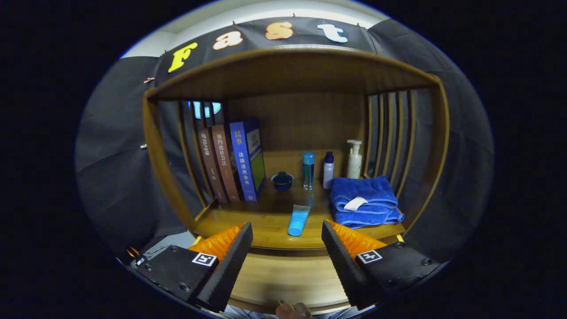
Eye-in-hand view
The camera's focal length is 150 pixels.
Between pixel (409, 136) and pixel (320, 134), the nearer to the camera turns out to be pixel (409, 136).
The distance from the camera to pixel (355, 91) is 369 millimeters.
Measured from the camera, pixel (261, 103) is 472 millimeters away.
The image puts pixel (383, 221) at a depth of 250 millimeters.
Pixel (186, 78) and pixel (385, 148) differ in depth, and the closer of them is pixel (186, 78).
